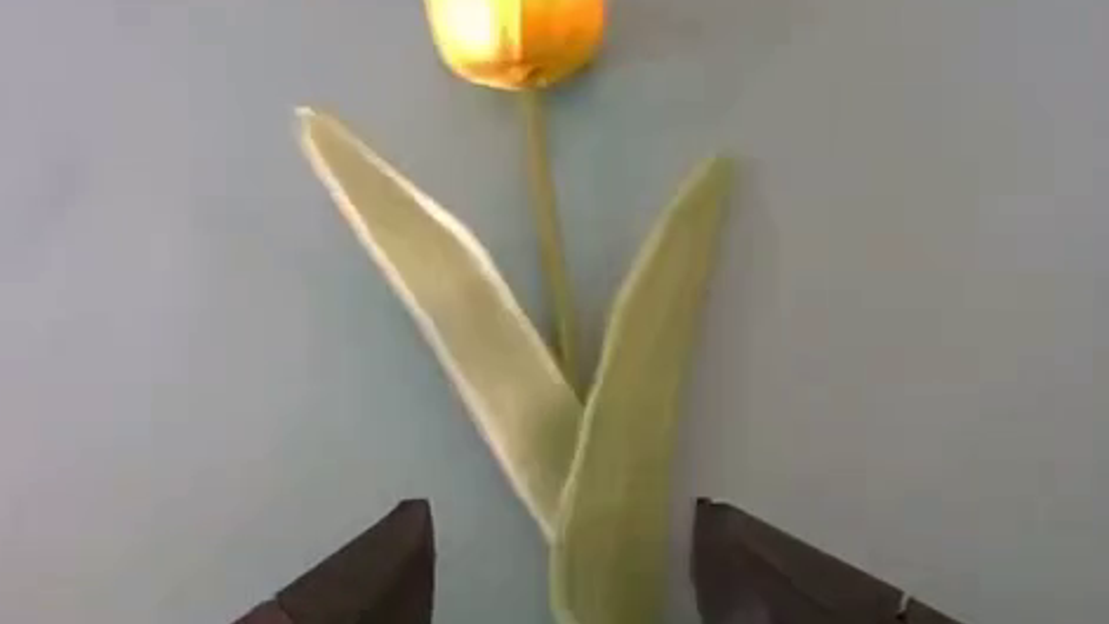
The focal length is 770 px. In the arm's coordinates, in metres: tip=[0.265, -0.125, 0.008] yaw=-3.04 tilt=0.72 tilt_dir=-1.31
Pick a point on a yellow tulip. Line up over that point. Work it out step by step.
Yellow tulip: pixel (519, 17)
Going straight down, the gripper lands at: (571, 549)
Error right in the picture ≈ -0.005 m
Error up in the picture ≈ 0.094 m
Picture right, in the arm's axes = (cos(yaw), sin(yaw)) = (cos(-3.04), sin(-3.04)) = (-0.995, -0.101)
Picture up, in the arm's axes = (-sin(yaw), cos(yaw)) = (0.101, -0.995)
Move = error right × picture right + error up × picture up = -0.005 × (-0.995, -0.101) + 0.094 × (0.101, -0.995) = (0.014, -0.093) m
Target = tip + move = (0.265, -0.125) + (0.014, -0.093) = (0.279, -0.218) m
Distance to move = √(0.014² + (-0.093)²) = 0.094 m
Already lined up (within 0.02 m)? 0.094 ≥ 0.02, so no
